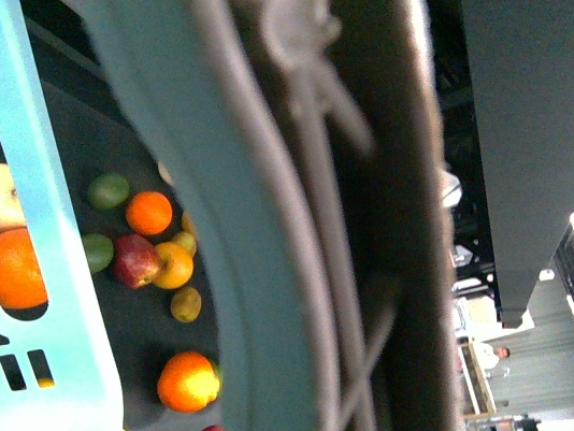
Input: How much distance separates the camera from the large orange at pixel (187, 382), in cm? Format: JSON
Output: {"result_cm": 67.1}
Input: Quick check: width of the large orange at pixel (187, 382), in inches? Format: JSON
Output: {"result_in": 3.7}
